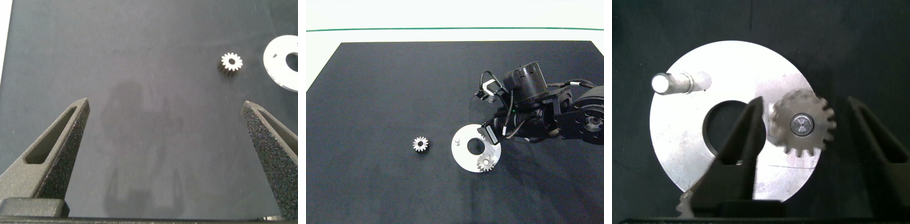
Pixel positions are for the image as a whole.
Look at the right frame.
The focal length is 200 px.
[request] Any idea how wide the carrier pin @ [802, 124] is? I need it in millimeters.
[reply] roughly 13mm
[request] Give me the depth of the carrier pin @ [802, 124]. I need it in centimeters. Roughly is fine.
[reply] roughly 11cm
